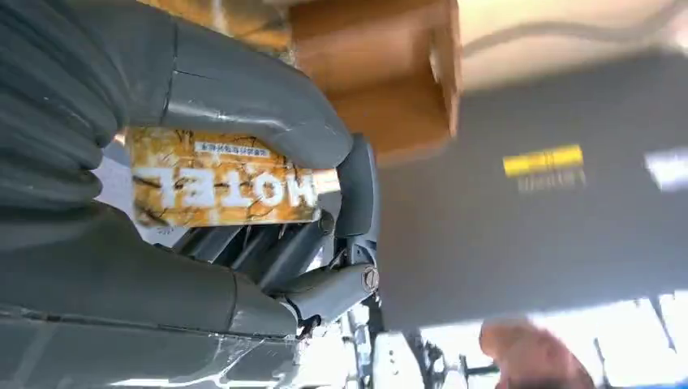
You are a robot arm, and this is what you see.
At what distance from the camera does the spot located at 389,82 appear in m? Tell me briefly. Around 0.262 meters.
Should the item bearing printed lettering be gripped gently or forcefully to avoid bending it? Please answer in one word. Gently
Which is at less depth: the spot at pixel 396,187 or the spot at pixel 353,109? Answer in a sentence. I'd say the spot at pixel 353,109.
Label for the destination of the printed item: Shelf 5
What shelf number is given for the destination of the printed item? The destination is shelf number 5.
Give me the range from the camera to the spot at pixel 620,259. Measure in m. Tell me briefly. Around 0.287 meters.
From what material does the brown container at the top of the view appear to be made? It appears to be made of cardboard.
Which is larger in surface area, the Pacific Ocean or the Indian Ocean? The Pacific Ocean
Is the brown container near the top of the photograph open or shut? The brown container is open.
